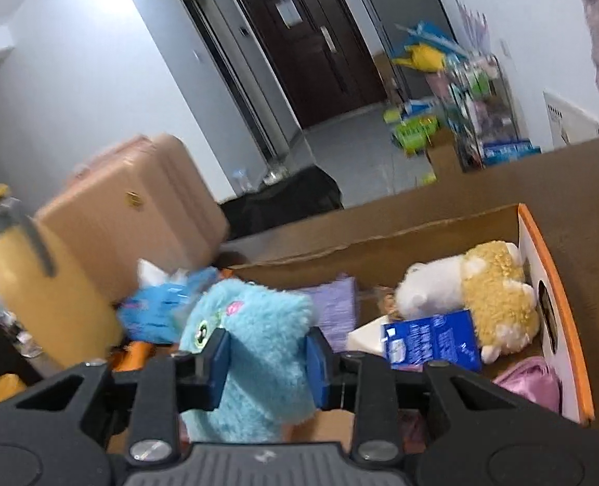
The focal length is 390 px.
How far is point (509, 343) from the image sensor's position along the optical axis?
0.248 meters

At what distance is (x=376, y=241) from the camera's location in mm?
372

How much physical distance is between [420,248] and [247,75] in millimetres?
4004

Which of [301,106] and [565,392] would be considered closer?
[565,392]

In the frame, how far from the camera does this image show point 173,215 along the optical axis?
1.811 feet

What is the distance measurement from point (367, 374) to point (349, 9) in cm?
475.2

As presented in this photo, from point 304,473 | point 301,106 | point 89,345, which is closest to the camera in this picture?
point 304,473

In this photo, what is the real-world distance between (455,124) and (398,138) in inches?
22.76

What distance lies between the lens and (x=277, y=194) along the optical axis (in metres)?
1.238

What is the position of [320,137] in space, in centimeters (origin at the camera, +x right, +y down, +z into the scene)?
(24.3, -119.9, 428.5)

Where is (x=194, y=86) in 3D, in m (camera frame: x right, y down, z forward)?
(-0.811, -1.241, 2.791)

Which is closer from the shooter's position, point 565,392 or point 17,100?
point 565,392

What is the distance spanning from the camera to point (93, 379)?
0.074 m

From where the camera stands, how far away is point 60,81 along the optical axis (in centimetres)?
262.6

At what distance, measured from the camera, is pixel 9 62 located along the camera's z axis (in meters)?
2.565

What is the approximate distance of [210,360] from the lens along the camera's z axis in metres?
0.103

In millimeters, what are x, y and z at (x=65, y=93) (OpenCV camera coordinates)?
(-1964, -1298, 2677)

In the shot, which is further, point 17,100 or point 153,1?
point 17,100

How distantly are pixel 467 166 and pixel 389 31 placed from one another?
4.158 feet

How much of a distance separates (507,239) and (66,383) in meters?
0.355

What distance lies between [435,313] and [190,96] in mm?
2821

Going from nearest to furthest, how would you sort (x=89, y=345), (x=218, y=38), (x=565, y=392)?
1. (x=565, y=392)
2. (x=89, y=345)
3. (x=218, y=38)

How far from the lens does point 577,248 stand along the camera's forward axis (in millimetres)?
323
